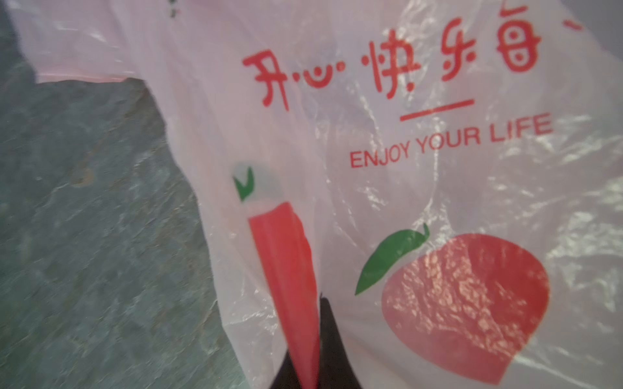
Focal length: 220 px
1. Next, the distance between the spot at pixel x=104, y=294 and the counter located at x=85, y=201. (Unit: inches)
Approximately 3.4 in.
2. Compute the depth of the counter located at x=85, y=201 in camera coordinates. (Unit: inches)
8.4 in.
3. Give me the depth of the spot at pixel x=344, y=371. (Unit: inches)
Close to 2.5 in.
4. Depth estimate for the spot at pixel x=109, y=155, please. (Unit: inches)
8.7 in from the camera.
